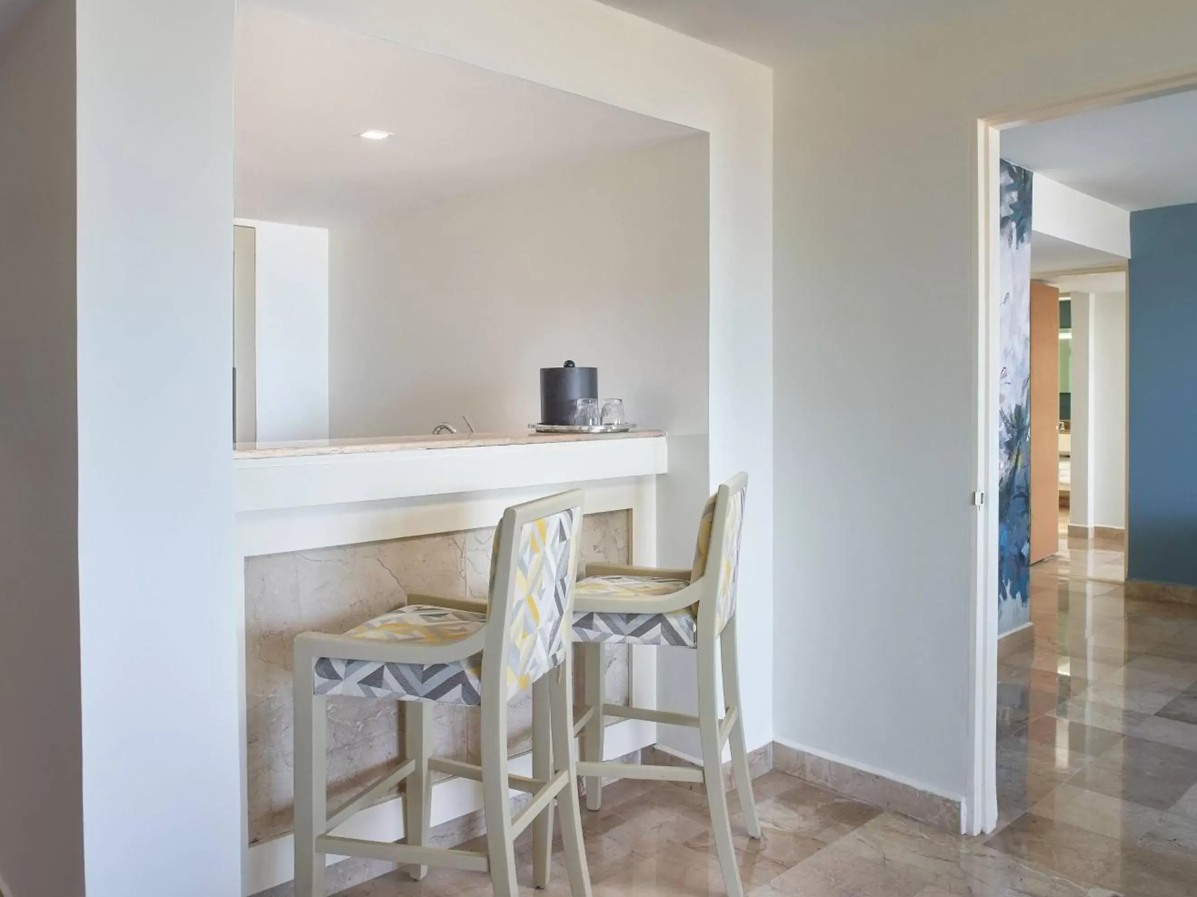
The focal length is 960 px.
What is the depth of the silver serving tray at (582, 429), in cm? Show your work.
Endpoints: (529, 428), (636, 428)
True span ≈ 33.7 cm
Span in the image = 636 − 529 = 107 px
Distance from the camera = focal length × true span ÷ span in the image = 960 × 33.7 ÷ 107 = 302.4 cm
